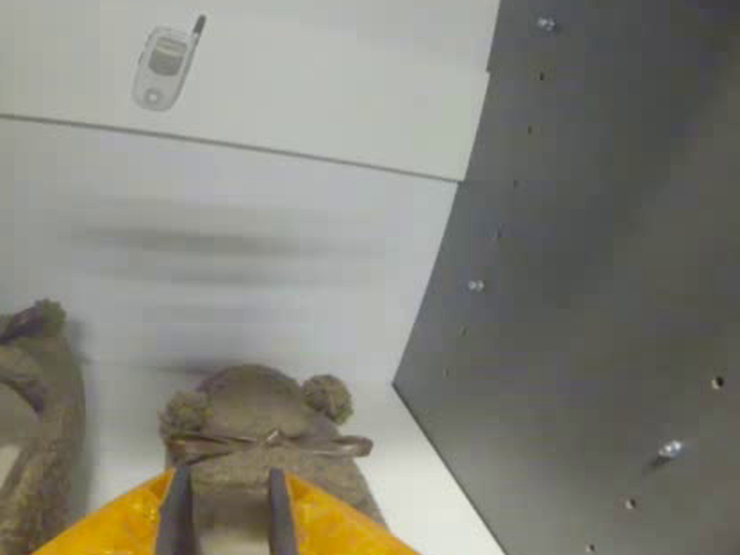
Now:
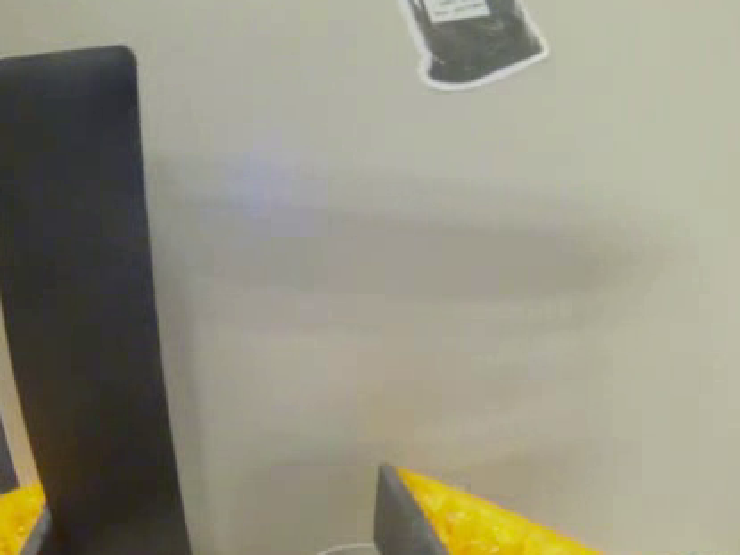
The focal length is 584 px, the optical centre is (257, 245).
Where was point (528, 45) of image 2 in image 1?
moved
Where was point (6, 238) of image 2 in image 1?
moved
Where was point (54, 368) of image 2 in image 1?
moved
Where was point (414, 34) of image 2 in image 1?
moved
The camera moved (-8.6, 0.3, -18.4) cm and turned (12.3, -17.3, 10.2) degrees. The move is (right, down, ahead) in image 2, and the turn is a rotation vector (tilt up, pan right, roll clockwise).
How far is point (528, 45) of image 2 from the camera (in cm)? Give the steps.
Same point in image 1: it moved, so can't triangulate
Depth by eye ~ 13.4 cm
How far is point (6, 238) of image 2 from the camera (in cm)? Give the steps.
Same point in image 1: it moved, so can't triangulate
Depth by eye ~ 10.1 cm
